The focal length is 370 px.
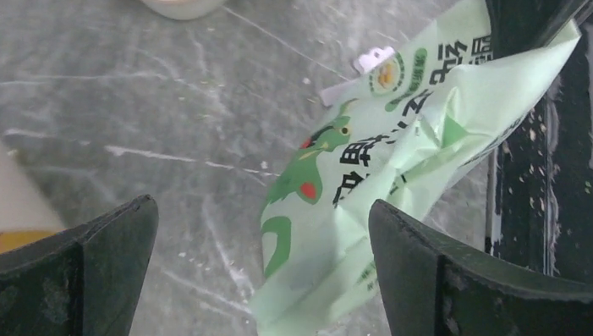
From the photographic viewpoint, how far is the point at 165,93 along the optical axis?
410 mm

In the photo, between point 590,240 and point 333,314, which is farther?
point 590,240

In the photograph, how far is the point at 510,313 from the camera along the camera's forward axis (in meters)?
0.061

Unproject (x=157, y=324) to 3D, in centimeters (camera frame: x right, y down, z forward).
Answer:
(-14.0, 15.8, 36.3)

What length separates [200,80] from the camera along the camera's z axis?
417mm

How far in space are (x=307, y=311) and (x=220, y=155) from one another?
0.839 ft

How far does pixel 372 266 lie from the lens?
0.174 metres

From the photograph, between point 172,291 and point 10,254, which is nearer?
point 10,254

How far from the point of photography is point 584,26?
475 mm

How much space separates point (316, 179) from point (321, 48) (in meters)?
0.248

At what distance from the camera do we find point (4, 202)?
22.7 cm

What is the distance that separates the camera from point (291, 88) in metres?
0.425

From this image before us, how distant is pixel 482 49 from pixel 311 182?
129 millimetres

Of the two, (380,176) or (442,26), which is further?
(442,26)

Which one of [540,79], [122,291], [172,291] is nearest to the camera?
[122,291]

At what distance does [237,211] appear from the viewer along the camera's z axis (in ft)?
1.287

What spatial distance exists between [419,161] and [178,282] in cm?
29.8

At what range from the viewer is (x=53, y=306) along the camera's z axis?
0.078 m

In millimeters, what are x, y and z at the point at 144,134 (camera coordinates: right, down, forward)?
(-170, -37, 398)

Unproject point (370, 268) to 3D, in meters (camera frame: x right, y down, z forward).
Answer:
(0.035, 0.047, 0.174)

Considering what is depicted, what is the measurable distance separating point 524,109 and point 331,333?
297 millimetres

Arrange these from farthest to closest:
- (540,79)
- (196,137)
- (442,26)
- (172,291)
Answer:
(196,137), (172,291), (442,26), (540,79)

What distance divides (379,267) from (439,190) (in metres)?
0.054
